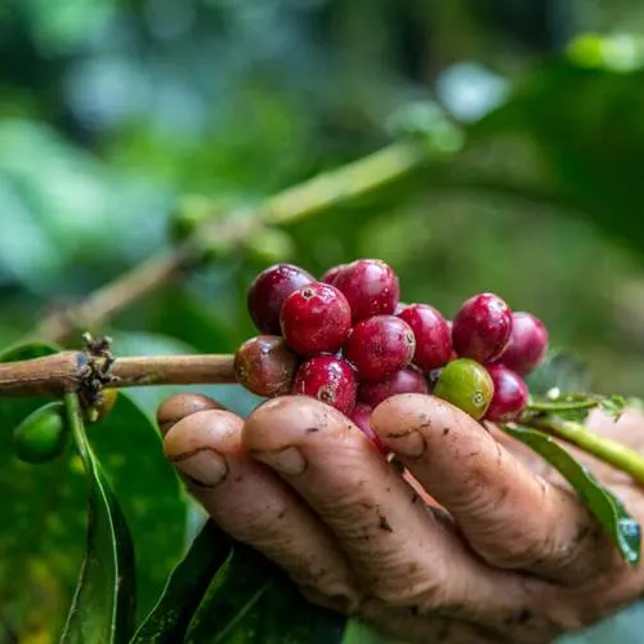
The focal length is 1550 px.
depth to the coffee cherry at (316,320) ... 11.9 in.
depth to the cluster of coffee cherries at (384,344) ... 12.1 in.
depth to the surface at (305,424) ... 11.5 in.
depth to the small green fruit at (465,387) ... 12.4 in.
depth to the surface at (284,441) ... 11.5 in.
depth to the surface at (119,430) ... 14.1 in.
